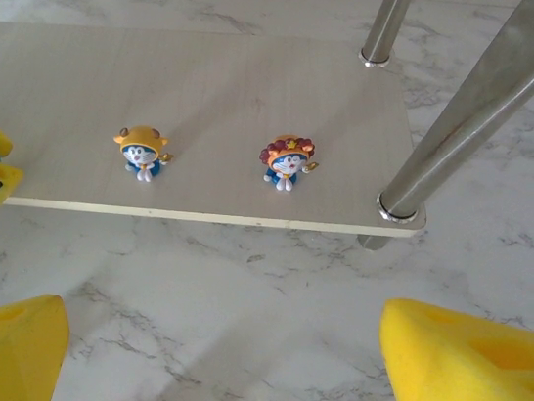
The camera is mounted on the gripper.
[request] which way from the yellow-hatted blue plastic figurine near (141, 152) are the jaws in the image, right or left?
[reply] Right.
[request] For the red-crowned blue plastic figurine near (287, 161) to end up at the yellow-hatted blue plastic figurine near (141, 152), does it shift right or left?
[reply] Left.
